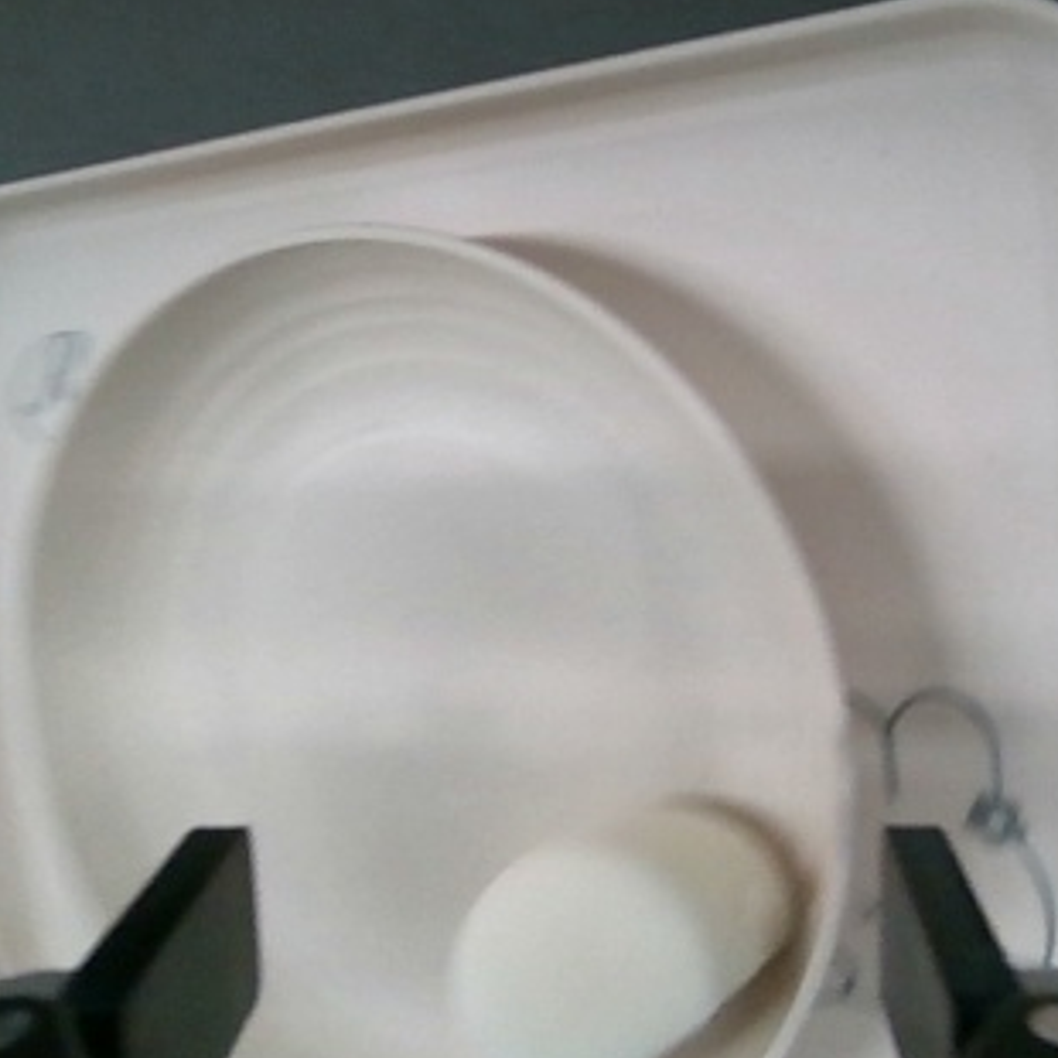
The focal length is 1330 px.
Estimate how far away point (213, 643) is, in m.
0.30
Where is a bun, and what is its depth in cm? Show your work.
Position in the image: (616, 960)
Endpoints: (482, 1046), (756, 826)
Size in the image = sqrt((756 - 482)^2 + (1046 - 826)^2) = 351 px
Physical size ≈ 6.5 cm
Depth = focal length * physical size / size in the image = 1330 * 6.5 / 351 = 24.6 cm
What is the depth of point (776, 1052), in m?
0.23
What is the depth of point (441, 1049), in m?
0.29
